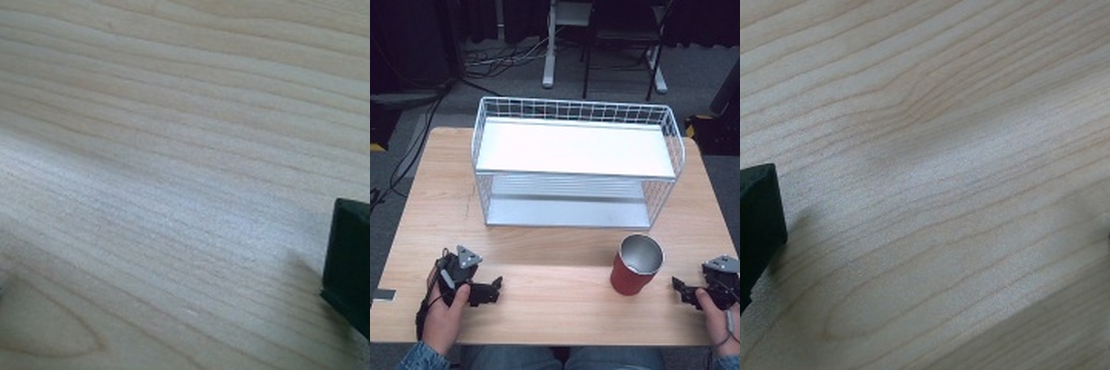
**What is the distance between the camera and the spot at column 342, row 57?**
6.0 inches

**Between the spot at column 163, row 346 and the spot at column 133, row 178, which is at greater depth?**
the spot at column 133, row 178

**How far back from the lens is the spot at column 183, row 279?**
4.1 inches

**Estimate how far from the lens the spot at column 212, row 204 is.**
4.5 inches

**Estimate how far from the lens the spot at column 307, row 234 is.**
4.5 inches

